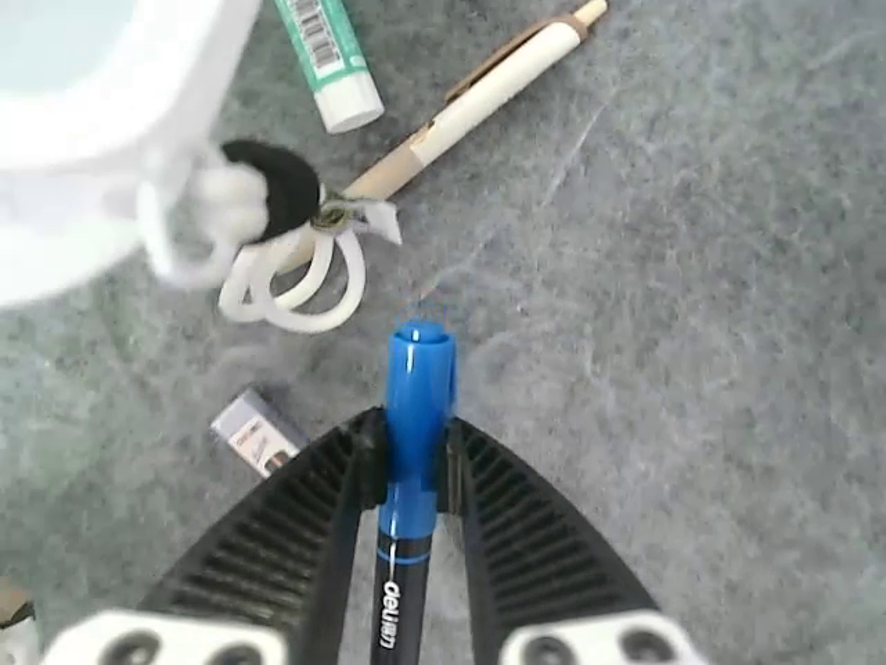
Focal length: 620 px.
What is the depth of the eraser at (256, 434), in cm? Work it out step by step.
Physical size ≈ 1.8 cm
Edge pixels: (239, 453), (274, 416)
Size in the image = √((274 − 239)² + (453 − 416)²) = 51 px
Distance = focal length × physical size / size in the image = 620 × 1.8 / 51 = 21.9 cm
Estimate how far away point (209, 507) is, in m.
0.245
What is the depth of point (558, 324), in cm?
22.7
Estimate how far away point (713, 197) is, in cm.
21.7
